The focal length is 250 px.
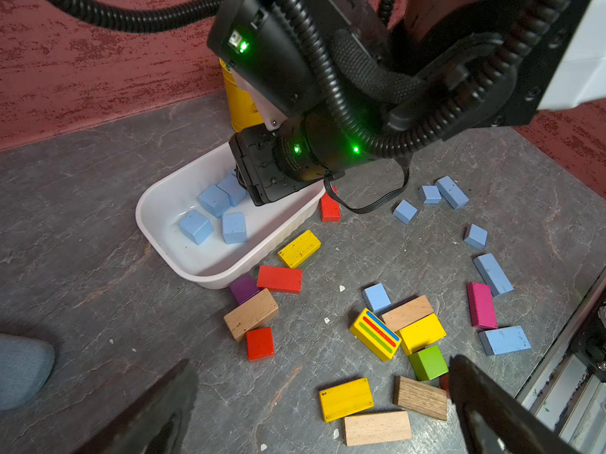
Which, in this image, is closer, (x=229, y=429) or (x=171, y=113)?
(x=229, y=429)

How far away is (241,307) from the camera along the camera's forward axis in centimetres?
32.0

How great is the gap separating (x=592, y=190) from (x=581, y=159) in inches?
2.92

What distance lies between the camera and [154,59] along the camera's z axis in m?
0.479

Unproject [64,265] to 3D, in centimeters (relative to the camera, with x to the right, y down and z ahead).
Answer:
(-31.2, 4.7, 36.2)

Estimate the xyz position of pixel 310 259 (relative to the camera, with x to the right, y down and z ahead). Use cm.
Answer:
(1.3, 4.6, 38.8)

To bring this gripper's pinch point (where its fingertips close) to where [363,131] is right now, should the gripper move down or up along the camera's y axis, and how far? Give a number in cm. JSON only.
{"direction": "up", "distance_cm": 9.9}

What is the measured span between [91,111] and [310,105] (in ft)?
1.761

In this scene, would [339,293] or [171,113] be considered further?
[171,113]

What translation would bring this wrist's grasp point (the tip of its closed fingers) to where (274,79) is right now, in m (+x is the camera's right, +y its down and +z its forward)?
(-0.022, -0.123, 0.040)

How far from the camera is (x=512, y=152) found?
54.5cm

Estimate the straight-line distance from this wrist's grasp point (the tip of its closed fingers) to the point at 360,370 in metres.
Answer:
0.262

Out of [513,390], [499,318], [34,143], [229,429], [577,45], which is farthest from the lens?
[34,143]

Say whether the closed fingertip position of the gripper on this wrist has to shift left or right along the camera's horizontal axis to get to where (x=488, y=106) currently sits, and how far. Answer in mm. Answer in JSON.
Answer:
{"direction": "right", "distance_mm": 74}

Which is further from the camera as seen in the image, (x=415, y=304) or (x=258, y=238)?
(x=258, y=238)

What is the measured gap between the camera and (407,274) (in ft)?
1.264

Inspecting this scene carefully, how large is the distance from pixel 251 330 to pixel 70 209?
0.325 meters

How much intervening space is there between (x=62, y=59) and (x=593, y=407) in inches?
34.94

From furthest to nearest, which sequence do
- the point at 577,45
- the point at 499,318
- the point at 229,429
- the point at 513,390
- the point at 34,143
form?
the point at 34,143 → the point at 499,318 → the point at 513,390 → the point at 229,429 → the point at 577,45

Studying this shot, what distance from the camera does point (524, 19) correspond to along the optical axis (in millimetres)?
82

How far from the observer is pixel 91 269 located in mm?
362

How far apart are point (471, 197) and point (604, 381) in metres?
0.309

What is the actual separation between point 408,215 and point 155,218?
0.385 metres

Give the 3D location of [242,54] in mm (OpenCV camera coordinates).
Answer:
(-30, -81, 130)

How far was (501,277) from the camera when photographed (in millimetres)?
378

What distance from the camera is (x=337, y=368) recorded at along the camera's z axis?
0.319 meters

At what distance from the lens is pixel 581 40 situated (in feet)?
0.294
